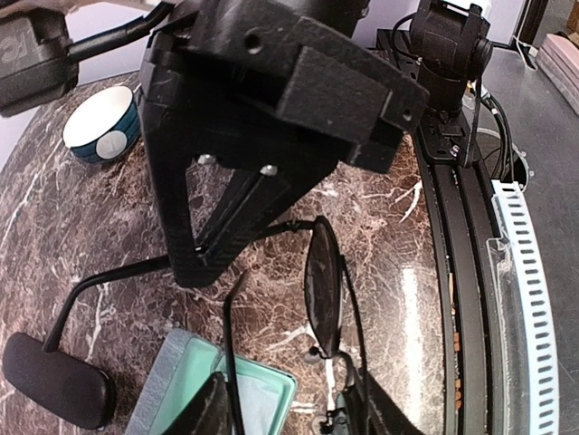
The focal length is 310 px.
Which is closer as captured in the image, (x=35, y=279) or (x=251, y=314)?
(x=251, y=314)

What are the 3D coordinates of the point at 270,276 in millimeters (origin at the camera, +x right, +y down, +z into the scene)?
(-11, 52, 276)

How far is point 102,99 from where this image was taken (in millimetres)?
353

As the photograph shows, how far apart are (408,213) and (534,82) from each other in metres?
0.388

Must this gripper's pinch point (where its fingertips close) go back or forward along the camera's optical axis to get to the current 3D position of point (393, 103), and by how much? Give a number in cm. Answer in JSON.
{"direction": "back", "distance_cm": 2.5}

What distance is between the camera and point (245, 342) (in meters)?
0.250

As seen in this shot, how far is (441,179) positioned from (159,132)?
1.006ft

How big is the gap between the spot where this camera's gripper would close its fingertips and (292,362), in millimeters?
158

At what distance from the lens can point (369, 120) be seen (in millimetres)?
67

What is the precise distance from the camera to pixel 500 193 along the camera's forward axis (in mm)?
286

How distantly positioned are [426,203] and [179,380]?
0.895 ft

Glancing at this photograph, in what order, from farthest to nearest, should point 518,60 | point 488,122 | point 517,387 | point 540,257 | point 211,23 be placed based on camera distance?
point 518,60 → point 488,122 → point 540,257 → point 517,387 → point 211,23

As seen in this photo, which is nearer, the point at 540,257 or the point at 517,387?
the point at 517,387

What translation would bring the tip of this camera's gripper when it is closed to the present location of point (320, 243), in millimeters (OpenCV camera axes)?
(12, -45, 26)

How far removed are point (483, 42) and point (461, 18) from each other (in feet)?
0.101

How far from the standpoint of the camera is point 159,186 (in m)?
0.088

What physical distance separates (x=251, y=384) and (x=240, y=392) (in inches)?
0.48

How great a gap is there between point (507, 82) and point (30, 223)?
75.9 cm

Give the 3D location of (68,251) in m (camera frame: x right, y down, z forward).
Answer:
(-0.259, 0.040, 0.315)

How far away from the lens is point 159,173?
0.275 feet

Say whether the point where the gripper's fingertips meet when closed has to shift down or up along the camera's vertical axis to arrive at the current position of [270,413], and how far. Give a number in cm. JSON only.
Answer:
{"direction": "down", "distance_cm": 9.7}

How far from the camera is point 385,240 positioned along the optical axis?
279 mm

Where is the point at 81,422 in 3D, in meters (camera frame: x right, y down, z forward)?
(-0.175, 0.178, 0.192)

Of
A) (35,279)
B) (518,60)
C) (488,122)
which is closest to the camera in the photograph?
(35,279)

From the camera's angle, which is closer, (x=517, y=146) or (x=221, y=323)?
(x=221, y=323)

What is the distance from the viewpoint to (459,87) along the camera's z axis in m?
0.292

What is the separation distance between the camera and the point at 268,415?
0.209m
